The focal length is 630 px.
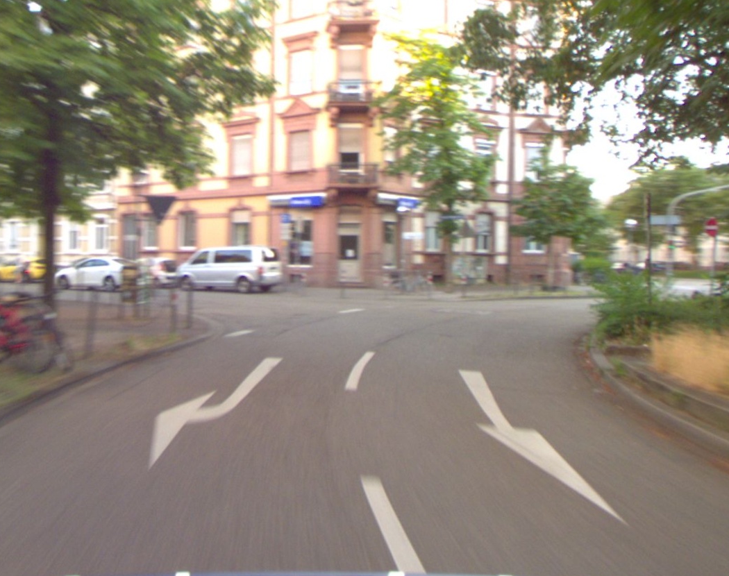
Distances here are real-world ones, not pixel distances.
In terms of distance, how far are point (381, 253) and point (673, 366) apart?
2198cm

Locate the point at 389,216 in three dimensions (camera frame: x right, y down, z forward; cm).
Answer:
(84, -337, 3105)

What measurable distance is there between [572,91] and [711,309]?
514 centimetres

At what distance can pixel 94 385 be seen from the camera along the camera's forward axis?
7451 mm

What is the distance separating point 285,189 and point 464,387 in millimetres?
22445

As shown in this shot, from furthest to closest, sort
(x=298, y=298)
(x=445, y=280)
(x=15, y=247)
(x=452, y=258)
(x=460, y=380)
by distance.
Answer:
(x=15, y=247), (x=445, y=280), (x=452, y=258), (x=298, y=298), (x=460, y=380)

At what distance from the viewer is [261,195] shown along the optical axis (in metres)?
30.7

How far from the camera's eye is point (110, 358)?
9006mm

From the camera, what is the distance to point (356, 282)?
29602mm

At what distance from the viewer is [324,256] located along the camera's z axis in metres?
29.6

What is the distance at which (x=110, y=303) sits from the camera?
63.3 feet

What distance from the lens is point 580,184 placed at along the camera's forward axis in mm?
32838

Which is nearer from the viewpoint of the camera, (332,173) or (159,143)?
(159,143)

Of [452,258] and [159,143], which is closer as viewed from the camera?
[159,143]

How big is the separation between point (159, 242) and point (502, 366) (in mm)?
28289

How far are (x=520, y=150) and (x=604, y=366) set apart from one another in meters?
27.3

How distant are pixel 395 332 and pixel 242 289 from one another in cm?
1286

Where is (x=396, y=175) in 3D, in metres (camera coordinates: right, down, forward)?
(1.17, -5.24, 30.98)

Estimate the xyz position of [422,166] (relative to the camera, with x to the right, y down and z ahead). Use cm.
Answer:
(194, -478, 2625)

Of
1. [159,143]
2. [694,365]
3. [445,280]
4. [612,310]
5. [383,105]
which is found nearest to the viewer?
[694,365]

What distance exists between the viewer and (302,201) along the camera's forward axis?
29.3 m

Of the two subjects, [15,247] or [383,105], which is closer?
[383,105]

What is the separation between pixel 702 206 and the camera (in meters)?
75.1
